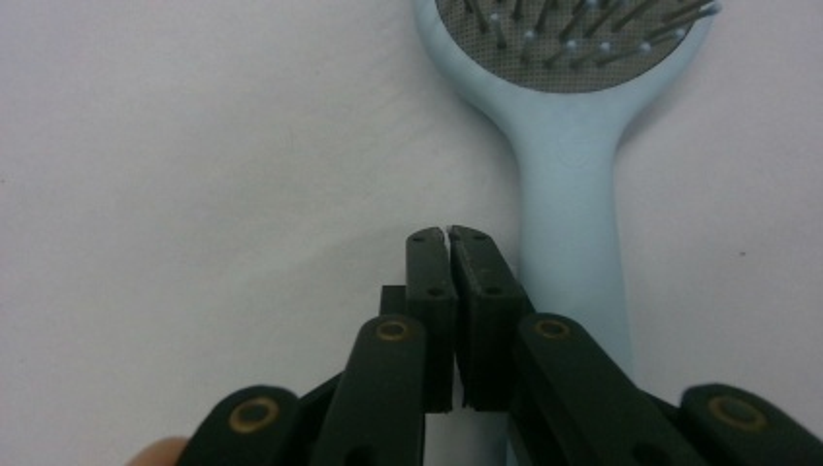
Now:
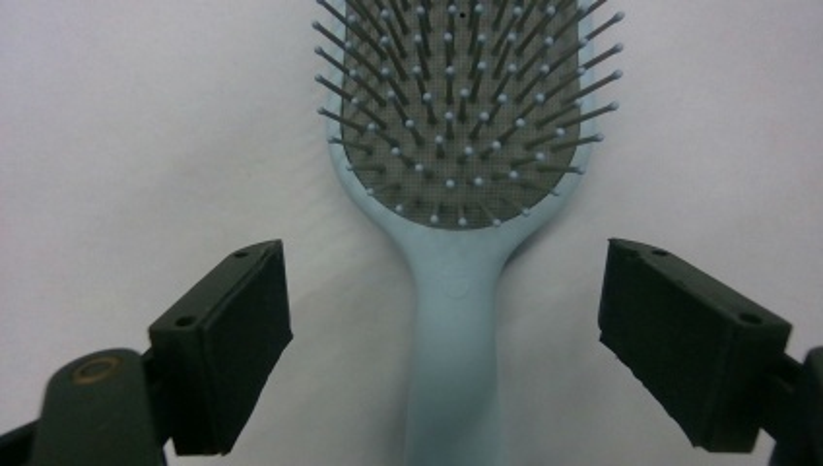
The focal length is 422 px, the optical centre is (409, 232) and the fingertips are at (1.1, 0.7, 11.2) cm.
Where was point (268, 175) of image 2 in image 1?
[340, 72]
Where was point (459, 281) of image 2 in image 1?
[578, 149]
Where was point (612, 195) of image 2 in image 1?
[728, 75]
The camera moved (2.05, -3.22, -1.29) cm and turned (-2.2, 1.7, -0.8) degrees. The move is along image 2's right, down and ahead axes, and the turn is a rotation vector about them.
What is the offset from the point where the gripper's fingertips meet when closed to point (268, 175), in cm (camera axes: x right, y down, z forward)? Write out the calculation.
Match in image 1: (340, 72)
Lens distortion: small
Corrected for the turn = (340, 72) rotated by (2.2, -1.7, 0.8) degrees = (328, 51)
Disparity in y = 51 − 175 = -124 px
Pixels from centre = 51 − 232 = -181 px
Depth = (focal length × move down − pixels from centre × move ahead) ÷ disparity = (422 × (-3.22) − (-181) × (-1.29)) ÷ (-124) = (-1358.84 − 233.49) ÷ (-124) = -1592.33 ÷ (-124) = 12.8 cm
Right of the camera = (x − centre x) × depth ÷ focal length = (268 − 409) × 12.8 ÷ 422 = -4.3 cm
Down from the camera = (y − centre y) × depth ÷ focal length = (175 − 232) × 12.8 ÷ 422 = -1.7 cm
From the fingertips = (right, down, depth) − fingertips = (-4.3, -1.7, 12.8) − (1.1, 0.7, 11.2) = (-5.4, -2.4, 1.6) cm
Between the fingers? no
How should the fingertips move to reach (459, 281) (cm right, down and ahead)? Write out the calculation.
Match in image 1: (578, 149)
Lens distortion: small
Corrected for the turn = (578, 149) rotated by (2.2, -1.7, 0.8) degrees = (566, 135)
Disparity in y = 135 − 281 = -146 px
Pixels from centre = 135 − 232 = -97 px
Depth = (focal length × move down − pixels from centre × move ahead) ÷ disparity = (422 × (-3.22) − (-97) × (-1.29)) ÷ (-146) = (-1358.84 − 125.13) ÷ (-146) = -1483.97 ÷ (-146) = 10.2 cm
Right of the camera = (x − centre x) × depth ÷ focal length = (459 − 409) × 10.2 ÷ 422 = 1.2 cm
Down from the camera = (y − centre y) × depth ÷ focal length = (281 − 232) × 10.2 ÷ 422 = 1.2 cm
From the fingertips = (right, down, depth) − fingertips = (1.2, 1.2, 10.2) − (1.1, 0.7, 11.2) = (0.1, 0.5, -1.0) cm
Between the fingers? yes
